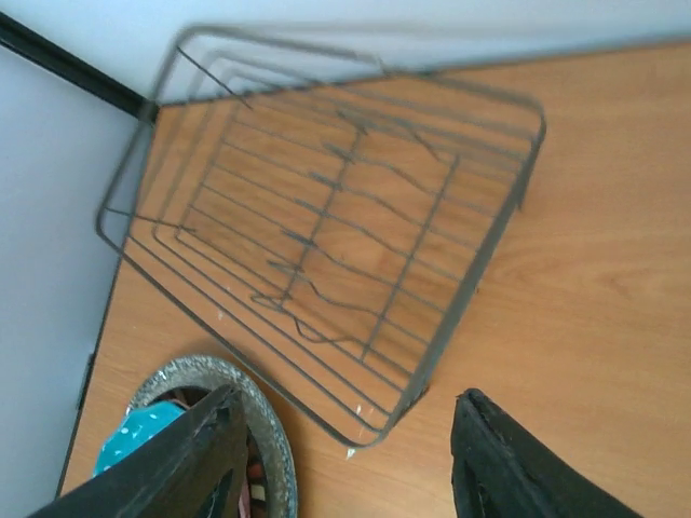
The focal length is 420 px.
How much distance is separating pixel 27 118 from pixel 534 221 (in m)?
0.648

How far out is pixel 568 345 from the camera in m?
0.321

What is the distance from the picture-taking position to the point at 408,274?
397 mm

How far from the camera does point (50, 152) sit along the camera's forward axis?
0.594 metres

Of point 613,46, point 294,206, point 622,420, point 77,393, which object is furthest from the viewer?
point 77,393

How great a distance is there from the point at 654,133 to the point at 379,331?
0.276 meters

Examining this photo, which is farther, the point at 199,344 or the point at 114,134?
the point at 114,134

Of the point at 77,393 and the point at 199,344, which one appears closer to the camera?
the point at 199,344

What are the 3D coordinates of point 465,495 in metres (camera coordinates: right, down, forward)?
(0.024, 0.048, 0.085)

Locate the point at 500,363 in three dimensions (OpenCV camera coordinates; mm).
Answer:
(126, 86, 342)

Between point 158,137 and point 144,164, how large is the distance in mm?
47

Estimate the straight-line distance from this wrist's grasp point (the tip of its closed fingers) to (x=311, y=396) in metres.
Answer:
0.343

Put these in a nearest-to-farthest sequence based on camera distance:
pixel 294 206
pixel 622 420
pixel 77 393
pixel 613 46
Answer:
pixel 622 420, pixel 613 46, pixel 294 206, pixel 77 393

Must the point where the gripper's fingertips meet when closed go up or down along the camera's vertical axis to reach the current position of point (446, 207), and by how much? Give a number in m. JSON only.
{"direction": "up", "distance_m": 0.078}

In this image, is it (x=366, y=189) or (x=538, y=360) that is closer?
(x=538, y=360)

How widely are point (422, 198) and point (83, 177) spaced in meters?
0.529

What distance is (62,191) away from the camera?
0.613 meters

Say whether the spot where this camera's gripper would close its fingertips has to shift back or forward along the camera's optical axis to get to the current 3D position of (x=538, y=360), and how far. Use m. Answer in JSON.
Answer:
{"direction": "forward", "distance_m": 0.233}

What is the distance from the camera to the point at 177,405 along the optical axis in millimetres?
430

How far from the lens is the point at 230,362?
0.477m

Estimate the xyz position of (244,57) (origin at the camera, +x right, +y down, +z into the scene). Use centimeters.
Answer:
(-11.7, -23.1, 48.7)

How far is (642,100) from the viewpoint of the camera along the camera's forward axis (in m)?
0.330

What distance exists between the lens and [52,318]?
62.0 centimetres

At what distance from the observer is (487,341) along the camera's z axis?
350mm

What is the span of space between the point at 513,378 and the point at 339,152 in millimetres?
285

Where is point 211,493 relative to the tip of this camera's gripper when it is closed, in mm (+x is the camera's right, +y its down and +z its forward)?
(-26, 11, -18)

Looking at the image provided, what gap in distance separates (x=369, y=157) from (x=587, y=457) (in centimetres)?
32.4
